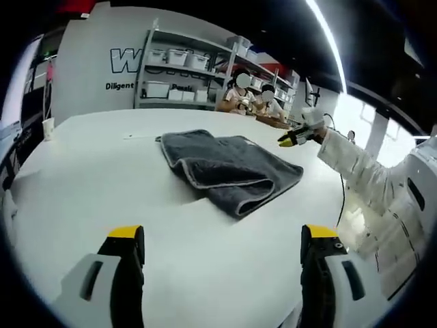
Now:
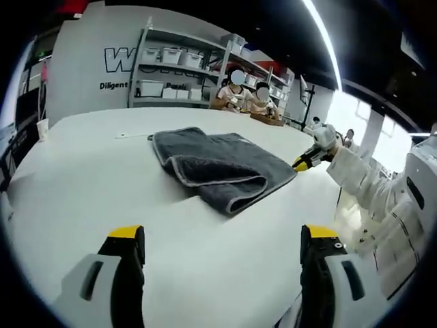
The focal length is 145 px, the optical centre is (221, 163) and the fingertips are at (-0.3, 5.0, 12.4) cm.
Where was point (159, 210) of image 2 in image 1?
[166, 212]
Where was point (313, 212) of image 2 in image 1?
[318, 216]
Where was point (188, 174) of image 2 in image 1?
[198, 177]
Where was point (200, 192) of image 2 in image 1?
[209, 194]
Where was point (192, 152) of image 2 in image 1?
[201, 155]
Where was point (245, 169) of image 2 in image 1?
[253, 172]
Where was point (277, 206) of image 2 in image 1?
[284, 209]
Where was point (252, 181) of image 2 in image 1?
[259, 184]
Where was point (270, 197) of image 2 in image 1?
[276, 199]
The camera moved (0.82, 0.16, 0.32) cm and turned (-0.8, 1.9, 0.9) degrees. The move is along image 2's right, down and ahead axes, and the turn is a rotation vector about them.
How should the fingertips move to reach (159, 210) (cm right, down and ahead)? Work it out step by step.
In image 1: (166, 212)
Lens distortion: small
Corrected for the turn = (166, 212) rotated by (0.8, -1.9, -0.9) degrees = (161, 211)
Parallax in x = 161 - 159 = 2 px, too small to triangulate
Depth ≈ 20.5 cm
Right of the camera ≈ -9.8 cm
Down from the camera ≈ 7.5 cm
From the fingertips = (right, down, depth) - fingertips = (-9.8, 7.5, 20.5) - (-0.3, 5.0, 12.4) = (-9.5, 2.5, 8.1) cm
Between the fingers? no
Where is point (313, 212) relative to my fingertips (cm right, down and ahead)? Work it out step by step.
In image 1: (318, 216)
Lens distortion: too large to triangulate
Depth ≈ 27.3 cm
Right of the camera ≈ 21.3 cm
Down from the camera ≈ 11.5 cm
From the fingertips = (right, down, depth) - fingertips = (21.3, 11.5, 27.3) - (-0.3, 5.0, 12.4) = (21.6, 6.5, 14.9) cm
Between the fingers? no
